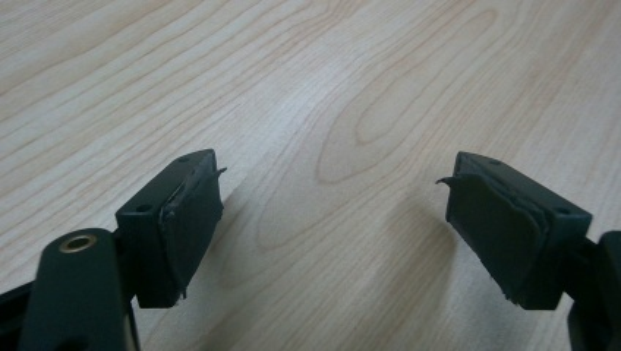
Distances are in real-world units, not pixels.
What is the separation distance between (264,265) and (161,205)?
0.05m

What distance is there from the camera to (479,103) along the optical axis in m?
0.14

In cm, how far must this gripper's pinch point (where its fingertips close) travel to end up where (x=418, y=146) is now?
3.9

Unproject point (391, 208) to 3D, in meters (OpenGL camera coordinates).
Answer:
(0.029, -0.012, -0.114)

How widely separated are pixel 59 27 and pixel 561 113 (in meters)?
0.22

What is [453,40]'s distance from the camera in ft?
0.49

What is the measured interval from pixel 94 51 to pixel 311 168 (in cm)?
10.5

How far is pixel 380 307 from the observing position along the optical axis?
10.1 centimetres

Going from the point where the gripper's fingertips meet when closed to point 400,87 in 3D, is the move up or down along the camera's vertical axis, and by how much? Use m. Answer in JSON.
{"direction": "up", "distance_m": 0.045}

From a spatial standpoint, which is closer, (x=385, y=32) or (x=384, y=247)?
(x=384, y=247)

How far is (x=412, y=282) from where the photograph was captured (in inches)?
4.14

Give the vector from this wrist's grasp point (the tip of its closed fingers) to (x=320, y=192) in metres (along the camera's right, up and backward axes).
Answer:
(-0.006, 0.001, -0.002)

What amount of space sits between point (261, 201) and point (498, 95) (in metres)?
0.11

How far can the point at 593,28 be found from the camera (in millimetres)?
157

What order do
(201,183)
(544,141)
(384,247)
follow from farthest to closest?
(544,141) > (384,247) > (201,183)

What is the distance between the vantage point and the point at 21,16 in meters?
0.14

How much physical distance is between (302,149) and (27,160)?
0.10 meters

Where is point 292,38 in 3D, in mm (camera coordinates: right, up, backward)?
(-8, 62, -142)

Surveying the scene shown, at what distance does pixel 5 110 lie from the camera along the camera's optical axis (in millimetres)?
120

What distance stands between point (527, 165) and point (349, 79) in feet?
0.26

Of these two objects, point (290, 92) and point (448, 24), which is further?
point (448, 24)

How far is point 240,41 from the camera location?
0.14 m

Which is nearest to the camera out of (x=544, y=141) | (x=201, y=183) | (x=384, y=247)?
(x=201, y=183)

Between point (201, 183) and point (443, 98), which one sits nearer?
point (201, 183)

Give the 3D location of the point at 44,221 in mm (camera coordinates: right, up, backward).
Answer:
(-89, -15, -105)

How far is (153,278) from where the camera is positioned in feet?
0.22

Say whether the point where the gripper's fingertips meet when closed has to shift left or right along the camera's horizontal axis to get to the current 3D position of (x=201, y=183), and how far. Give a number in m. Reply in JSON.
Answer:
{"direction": "left", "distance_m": 0.039}
